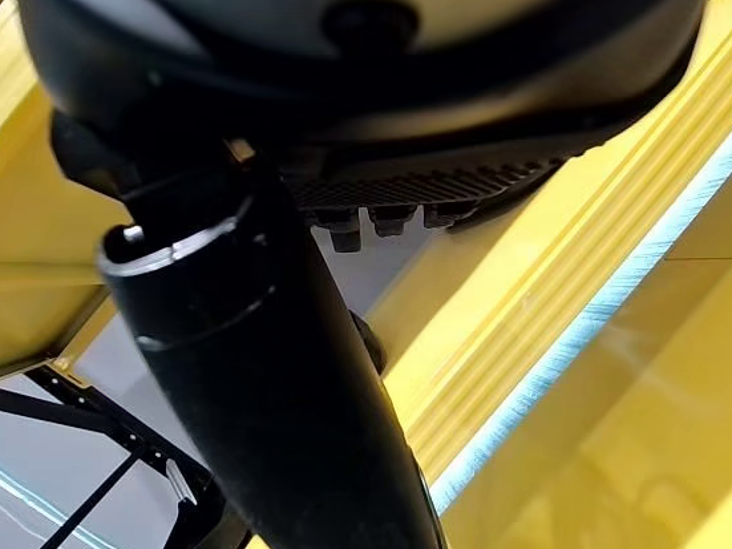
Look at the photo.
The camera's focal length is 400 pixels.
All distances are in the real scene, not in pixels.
(1) Distance of point 117,192 relative to point 336,487? No need to be exact. Say it as you would aloud.
Solution: Five centimetres
(2) Tell which is farther away: point 133,25 or point 393,469.
Solution: Point 393,469
(3) Estimate depth: point 403,32. No need to be exact. Say it as you would aloud.
Solution: Five centimetres
(4) distance point 508,208 and point 133,25
No need to be exact. Say it as you would aloud.
Solution: Forty-two centimetres
